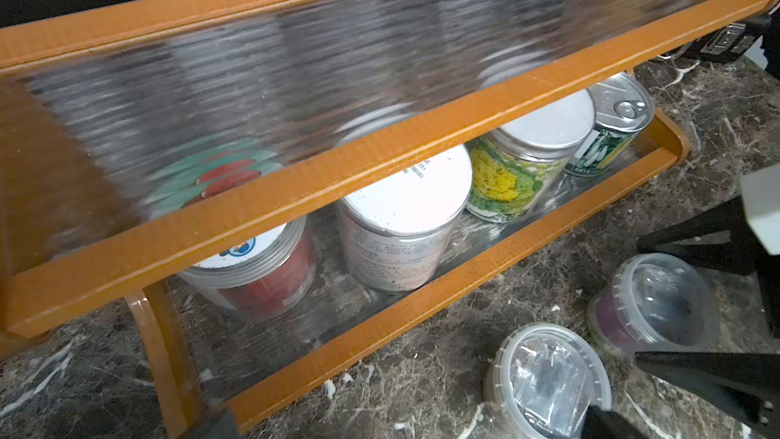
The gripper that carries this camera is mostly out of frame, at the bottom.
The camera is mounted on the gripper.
- What is the distance between the camera and the red jar near column 257, row 277?
- about 20.0 centimetres
- Give the distance from the end effector fingertips to the white jar near column 396, row 220.
- about 11.4 centimetres
- How far left/right must the TCP travel to sit in line with the red jar near column 257, row 277?
- 8.5 centimetres to the left
